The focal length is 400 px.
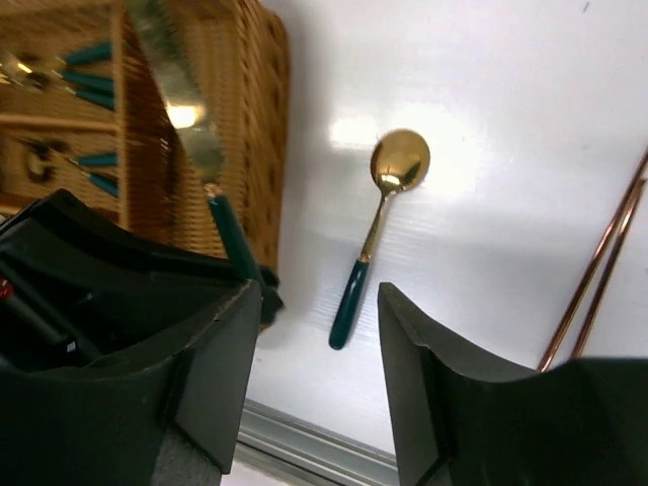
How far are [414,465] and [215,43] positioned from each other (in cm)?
34.3

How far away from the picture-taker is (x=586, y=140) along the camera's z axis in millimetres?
247

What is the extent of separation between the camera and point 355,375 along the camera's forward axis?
33.6 centimetres

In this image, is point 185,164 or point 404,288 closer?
point 404,288

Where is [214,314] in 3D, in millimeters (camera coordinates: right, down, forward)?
(-32, 20, 108)

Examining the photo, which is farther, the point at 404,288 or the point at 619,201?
the point at 404,288

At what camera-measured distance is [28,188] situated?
1.447ft

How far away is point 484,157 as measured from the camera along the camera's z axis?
0.890 ft

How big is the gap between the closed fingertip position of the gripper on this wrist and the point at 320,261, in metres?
0.183

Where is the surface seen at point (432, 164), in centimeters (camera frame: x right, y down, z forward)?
(7.2, -5.4, 28.5)

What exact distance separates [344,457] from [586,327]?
0.229 m

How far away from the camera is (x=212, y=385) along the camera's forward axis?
0.310 feet

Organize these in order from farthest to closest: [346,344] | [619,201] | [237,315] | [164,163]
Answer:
1. [164,163]
2. [346,344]
3. [619,201]
4. [237,315]

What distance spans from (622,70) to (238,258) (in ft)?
0.817

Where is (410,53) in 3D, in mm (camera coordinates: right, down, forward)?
(55, -132, 279)

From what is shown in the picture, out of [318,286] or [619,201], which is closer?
[619,201]

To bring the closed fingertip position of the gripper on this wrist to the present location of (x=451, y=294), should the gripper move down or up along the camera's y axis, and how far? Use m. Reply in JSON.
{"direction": "down", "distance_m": 0.021}

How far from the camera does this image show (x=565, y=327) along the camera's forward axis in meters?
0.267

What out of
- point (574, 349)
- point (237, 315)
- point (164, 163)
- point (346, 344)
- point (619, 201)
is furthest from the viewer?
point (164, 163)

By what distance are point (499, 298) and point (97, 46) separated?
1.332 ft

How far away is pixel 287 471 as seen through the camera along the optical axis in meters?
0.383

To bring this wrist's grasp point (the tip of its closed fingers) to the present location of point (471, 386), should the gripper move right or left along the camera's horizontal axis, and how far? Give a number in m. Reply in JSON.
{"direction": "right", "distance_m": 0.024}

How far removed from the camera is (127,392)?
0.185 feet

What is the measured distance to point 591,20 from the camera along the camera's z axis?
0.776 feet

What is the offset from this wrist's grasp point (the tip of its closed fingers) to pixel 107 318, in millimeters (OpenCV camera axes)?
(-96, 16, 29)

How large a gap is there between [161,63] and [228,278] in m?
0.105

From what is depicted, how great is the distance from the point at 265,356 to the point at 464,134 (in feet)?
0.843
